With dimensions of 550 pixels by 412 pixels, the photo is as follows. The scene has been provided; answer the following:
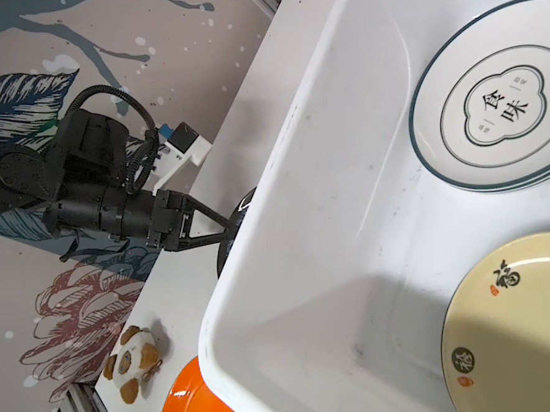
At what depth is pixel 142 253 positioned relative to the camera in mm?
799

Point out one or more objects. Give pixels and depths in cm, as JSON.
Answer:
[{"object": "white plastic bin", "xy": [278, 189], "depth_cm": 33.2}]

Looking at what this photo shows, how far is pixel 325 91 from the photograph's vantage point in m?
0.347

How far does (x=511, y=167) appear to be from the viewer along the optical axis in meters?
0.313

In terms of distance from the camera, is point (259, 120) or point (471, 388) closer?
point (471, 388)

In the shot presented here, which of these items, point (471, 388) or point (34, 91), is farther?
point (34, 91)

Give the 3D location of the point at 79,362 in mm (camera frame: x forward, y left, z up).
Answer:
(779, 317, -249)

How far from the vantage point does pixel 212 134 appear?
827 millimetres

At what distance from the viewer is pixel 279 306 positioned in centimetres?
34.0

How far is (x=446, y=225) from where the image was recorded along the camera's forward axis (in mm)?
357

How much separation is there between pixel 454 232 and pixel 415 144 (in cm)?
8.8

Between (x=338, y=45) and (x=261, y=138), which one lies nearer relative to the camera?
(x=338, y=45)

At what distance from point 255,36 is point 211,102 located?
0.151 meters

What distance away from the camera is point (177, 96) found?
0.780 m

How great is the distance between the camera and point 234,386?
273 millimetres

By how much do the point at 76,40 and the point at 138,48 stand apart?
0.278 ft

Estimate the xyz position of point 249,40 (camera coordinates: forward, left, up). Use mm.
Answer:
(828, 40, 293)

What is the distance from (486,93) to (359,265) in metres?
0.191
